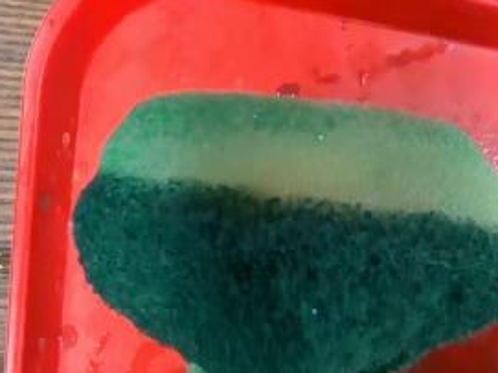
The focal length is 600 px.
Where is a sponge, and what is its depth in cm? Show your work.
Location: (302, 225)
Opposite edges: (204, 94), (390, 372)
Size in the image = √((390 - 204)² + (372 - 94)²) = 334 px
True size ≈ 4.2 cm
Depth = focal length × true size / size in the image = 600 × 4.2 / 334 = 7.5 cm
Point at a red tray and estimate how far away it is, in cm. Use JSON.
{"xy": [223, 8], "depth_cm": 16.9}
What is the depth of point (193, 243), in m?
0.070
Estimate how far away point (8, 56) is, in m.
0.158
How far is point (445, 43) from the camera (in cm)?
19.2
